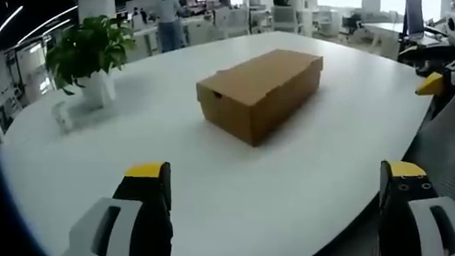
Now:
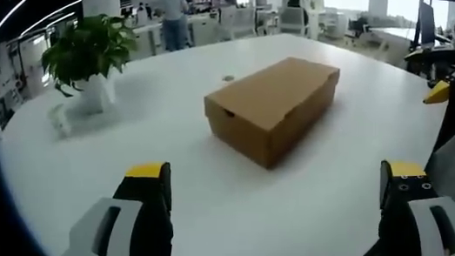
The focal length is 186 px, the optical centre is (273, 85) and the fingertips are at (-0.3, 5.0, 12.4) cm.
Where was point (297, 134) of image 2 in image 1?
[282, 116]
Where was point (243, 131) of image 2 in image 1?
[229, 111]
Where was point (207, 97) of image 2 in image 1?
[199, 84]
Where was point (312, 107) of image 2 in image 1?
[296, 90]
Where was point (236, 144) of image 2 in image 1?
[225, 125]
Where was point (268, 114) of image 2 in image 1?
[251, 95]
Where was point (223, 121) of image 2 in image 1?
[212, 104]
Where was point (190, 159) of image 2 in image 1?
[184, 142]
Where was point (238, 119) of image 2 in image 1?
[225, 99]
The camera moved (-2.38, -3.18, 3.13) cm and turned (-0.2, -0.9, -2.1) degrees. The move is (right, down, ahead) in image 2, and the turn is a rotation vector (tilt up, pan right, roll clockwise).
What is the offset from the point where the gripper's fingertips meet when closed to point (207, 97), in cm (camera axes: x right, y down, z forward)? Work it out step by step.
In image 1: (199, 84)
Lens distortion: too large to triangulate
Estimated depth ~ 32.1 cm
Right of the camera ~ -11.9 cm
Down from the camera ~ 2.3 cm
Offset = (right, down, depth) - fingertips = (-11.9, 2.3, 32.1) - (-0.3, 5.0, 12.4) = (-11.6, -2.7, 19.7) cm
Would closing now pinch that exact spot? no
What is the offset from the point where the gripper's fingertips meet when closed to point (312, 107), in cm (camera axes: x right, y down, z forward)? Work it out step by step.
In image 1: (296, 90)
Lens distortion: small
Without the rotation = (296, 90) rotated by (0.2, 0.9, 2.1) degrees = (299, 90)
Shift in y = 90 - 107 = -17 px
Pixels from centre = 90 - 85 = 5 px
Depth = (focal length * move down - pixels from centre * move ahead) / shift = (186 * (-3.18) - 5 * 3.13) / (-17) = (-591.48 - 15.65) / (-17) = -607.13 / (-17) = 35.7 cm
Right of the camera ~ 7.8 cm
Down from the camera ~ 4.4 cm
Offset = (right, down, depth) - fingertips = (7.8, 4.4, 35.7) - (-0.3, 5.0, 12.4) = (8.1, -0.6, 23.3) cm
Would closing now pinch that exact spot? no
